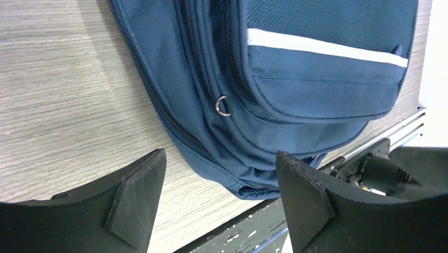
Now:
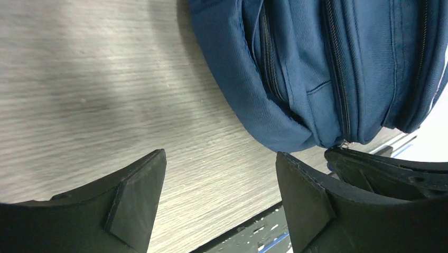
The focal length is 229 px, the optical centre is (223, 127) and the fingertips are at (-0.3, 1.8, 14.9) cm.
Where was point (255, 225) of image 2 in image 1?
[227, 233]
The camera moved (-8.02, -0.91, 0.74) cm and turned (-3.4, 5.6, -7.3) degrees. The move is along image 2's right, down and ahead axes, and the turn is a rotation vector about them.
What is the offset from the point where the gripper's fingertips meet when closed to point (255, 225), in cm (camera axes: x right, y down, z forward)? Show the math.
In image 1: (227, 233)
Lens distortion: small
Corrected for the turn = (227, 233) rotated by (3.4, -5.6, 7.3) degrees = (192, 216)
Disparity in x = 192 - 255 = -63 px
Pixels from centre = 192 - 223 = -31 px
Depth = (focal length * move right - pixels from centre * move ahead) / disparity = (229 * (-8.02) - (-31) * 0.74) / (-63) = (-1836.58 - (-22.94)) / (-63) = -1813.64 / (-63) = 28.8 cm
Right of the camera ≈ 4.1 cm
Down from the camera ≈ 12.6 cm
Offset = (right, down, depth) - fingertips = (4.1, 12.6, 28.8) - (-0.3, 1.8, 14.9) = (4.4, 10.8, 13.9) cm
Between the fingers? no
